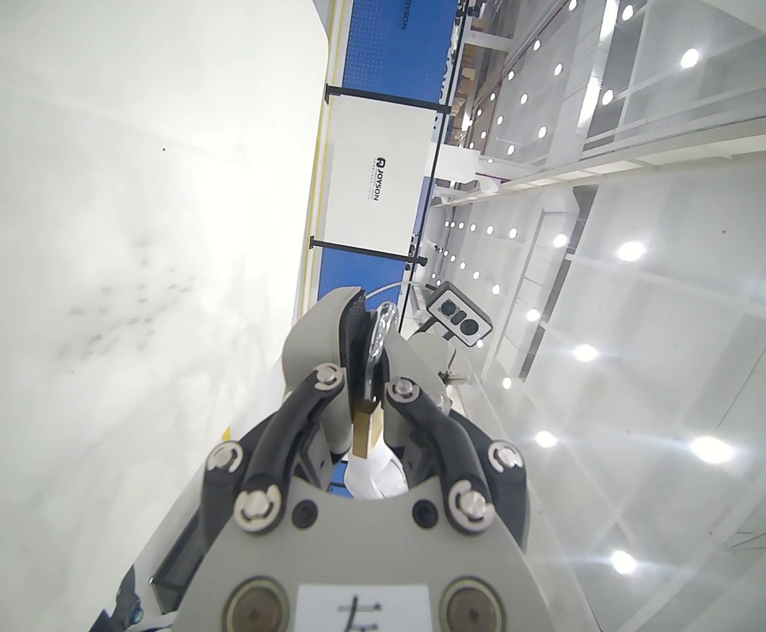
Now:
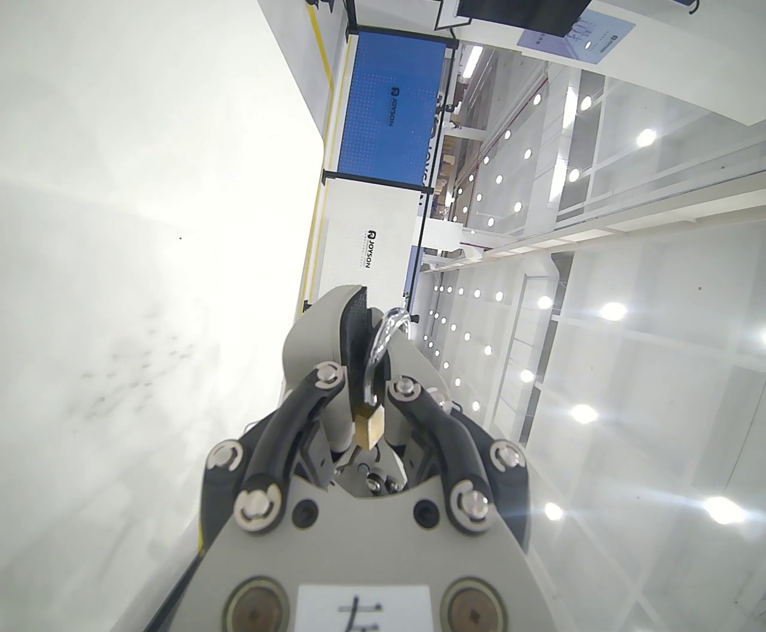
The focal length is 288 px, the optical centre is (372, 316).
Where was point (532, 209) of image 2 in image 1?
[558, 135]
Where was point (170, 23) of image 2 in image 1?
out of view
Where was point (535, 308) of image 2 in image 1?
[550, 246]
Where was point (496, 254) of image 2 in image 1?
[514, 187]
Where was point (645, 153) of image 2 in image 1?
[687, 76]
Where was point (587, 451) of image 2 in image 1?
[585, 388]
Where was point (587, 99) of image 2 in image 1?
[629, 8]
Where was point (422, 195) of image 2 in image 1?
[438, 116]
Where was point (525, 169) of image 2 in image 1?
[554, 88]
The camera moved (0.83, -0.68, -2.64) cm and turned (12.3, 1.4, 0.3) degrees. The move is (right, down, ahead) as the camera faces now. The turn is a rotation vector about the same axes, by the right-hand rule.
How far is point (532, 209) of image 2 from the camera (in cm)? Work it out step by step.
Same point in image 1: (558, 135)
Lens distortion: too large to triangulate
Estimated depth: about 806.8 cm
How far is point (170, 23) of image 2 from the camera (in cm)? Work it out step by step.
Same point in image 1: out of view, so can't triangulate
Estimated depth: about 16.5 cm
